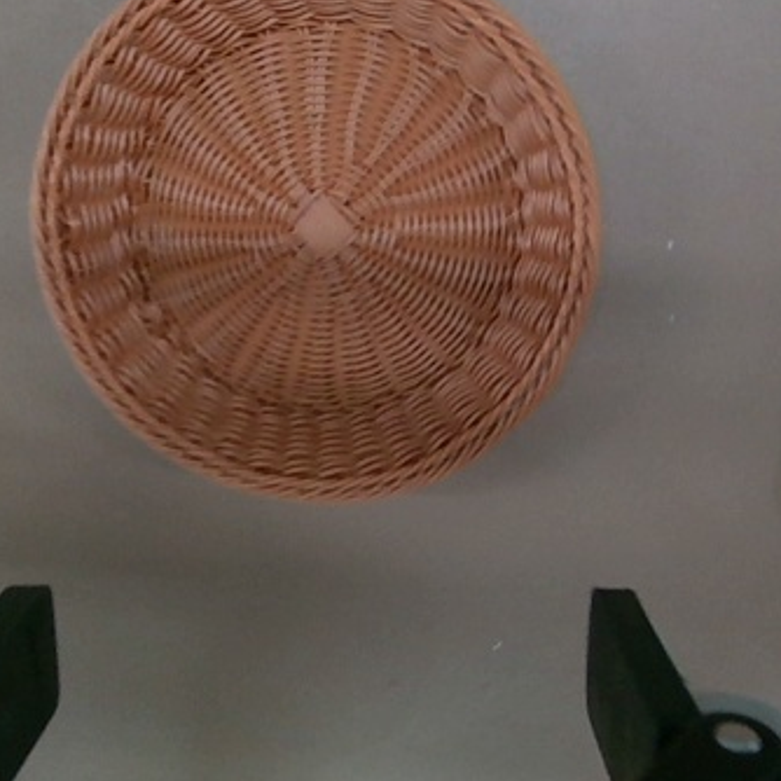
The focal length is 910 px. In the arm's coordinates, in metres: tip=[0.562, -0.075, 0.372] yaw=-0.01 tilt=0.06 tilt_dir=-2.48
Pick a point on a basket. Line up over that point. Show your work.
Basket: pixel (314, 195)
Spot straight below the gripper: (402, 276)
Offset right in the picture: about -0.048 m
Offset up in the picture: about 0.047 m
Picture right, in the arm's axes = (cos(yaw), sin(yaw)) = (cos(-0.01), sin(-0.01)) = (1.000, -0.010)
Picture up, in the arm's axes = (-sin(yaw), cos(yaw)) = (0.010, 1.000)
Move = offset right * picture right + offset up * picture up = -0.048 * (1.000, -0.010) + 0.047 * (0.010, 1.000) = (-0.048, 0.047) m
Goal = tip + move = (0.562, -0.075) + (-0.048, 0.047) = (0.514, -0.028) m
Length of the move = sqrt((-0.048)^2 + 0.047^2) = 0.067 m
Lined up to begin with (within 0.02 m)? 0.067 >= 0.02, so no
